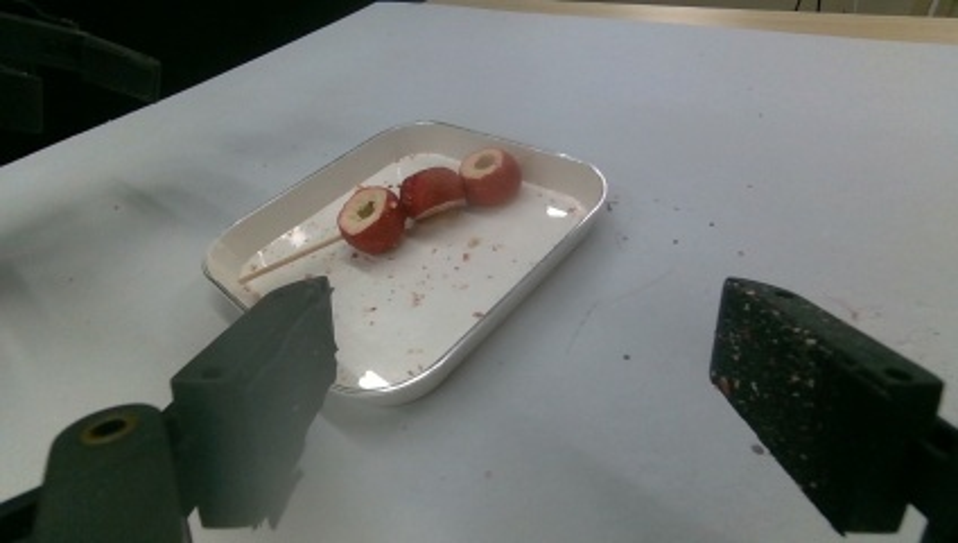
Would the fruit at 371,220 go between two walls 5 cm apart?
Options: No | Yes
Yes
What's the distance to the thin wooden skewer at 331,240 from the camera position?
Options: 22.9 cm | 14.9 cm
22.9 cm
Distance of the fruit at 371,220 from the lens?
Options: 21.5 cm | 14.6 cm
21.5 cm
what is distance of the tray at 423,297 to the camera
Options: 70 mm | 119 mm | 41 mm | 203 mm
203 mm
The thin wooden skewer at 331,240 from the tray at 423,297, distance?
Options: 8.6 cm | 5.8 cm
5.8 cm
